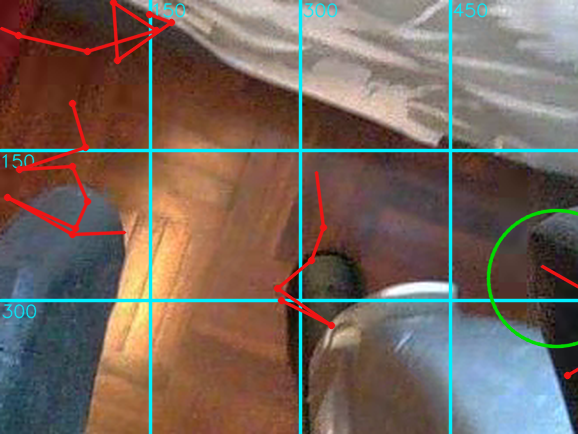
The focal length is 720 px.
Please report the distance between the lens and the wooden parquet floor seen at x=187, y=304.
About 63.3 centimeters from the camera.
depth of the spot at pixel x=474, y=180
It's about 61.5 centimeters away.
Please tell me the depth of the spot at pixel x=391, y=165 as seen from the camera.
Close to 61.7 centimeters.
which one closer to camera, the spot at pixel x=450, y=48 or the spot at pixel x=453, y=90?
The spot at pixel x=450, y=48 is the nearer one.
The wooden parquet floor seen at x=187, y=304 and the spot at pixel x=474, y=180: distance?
Best guess: 27.4 centimeters.
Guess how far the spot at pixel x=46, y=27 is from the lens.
Looks like 61.6 centimeters.
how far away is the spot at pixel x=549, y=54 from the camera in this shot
It's 27.2 centimeters away.
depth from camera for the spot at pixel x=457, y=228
61.9 centimeters, roughly.
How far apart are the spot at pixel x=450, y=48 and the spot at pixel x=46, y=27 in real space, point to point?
I'd say 43.9 centimeters.
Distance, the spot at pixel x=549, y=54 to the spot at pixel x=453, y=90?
Somewhere around 7.5 centimeters.
